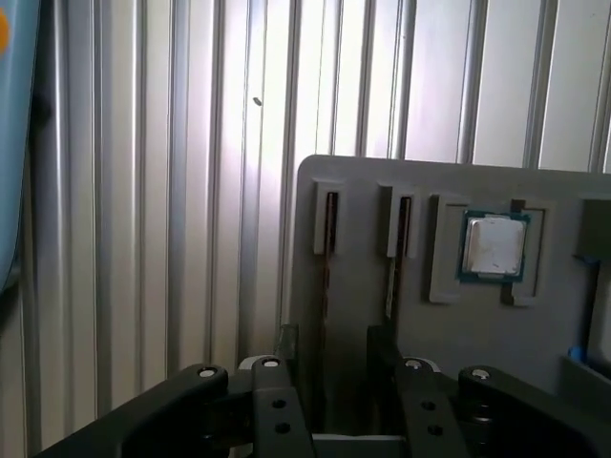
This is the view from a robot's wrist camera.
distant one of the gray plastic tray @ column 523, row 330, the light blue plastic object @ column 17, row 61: the gray plastic tray
